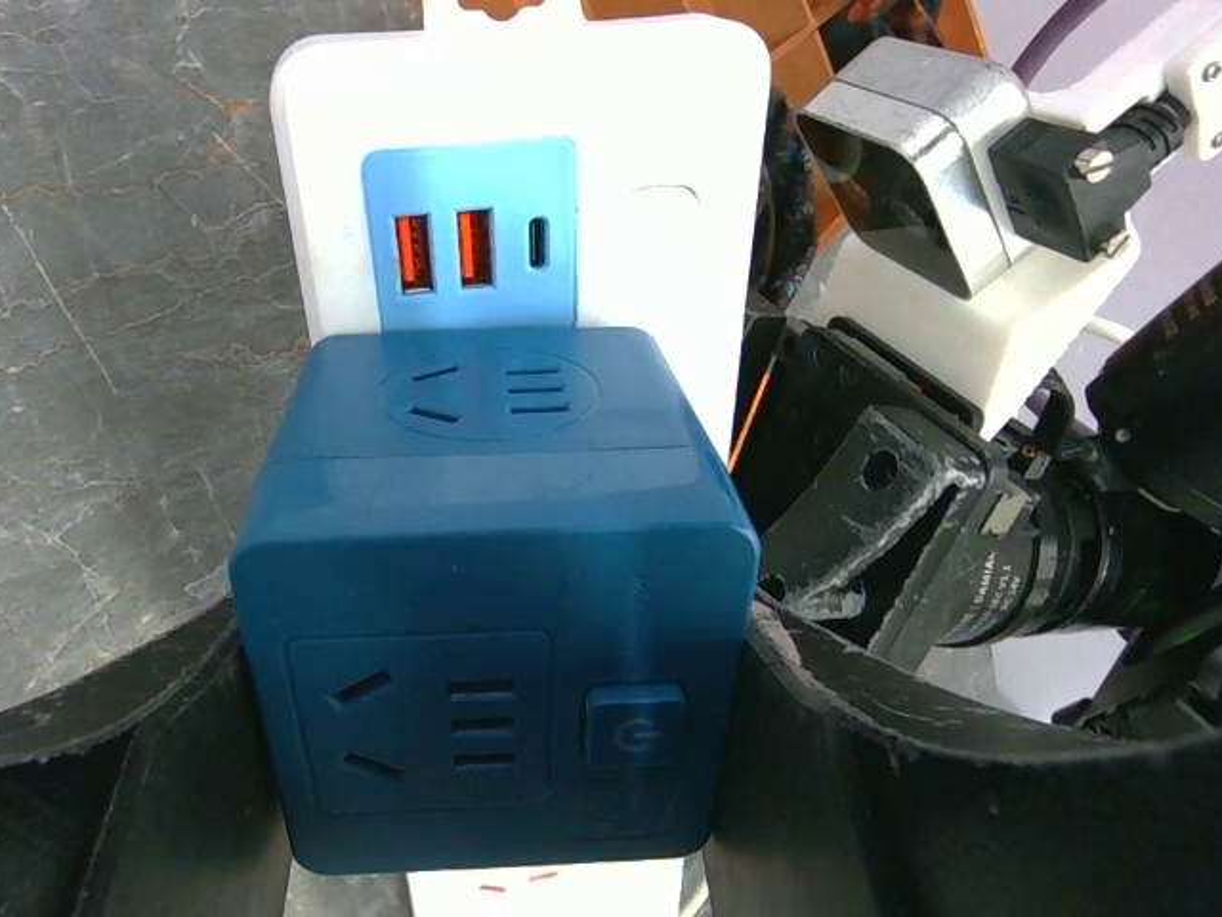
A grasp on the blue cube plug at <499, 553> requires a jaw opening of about 5.8cm.
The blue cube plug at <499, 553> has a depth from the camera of 8.9cm.
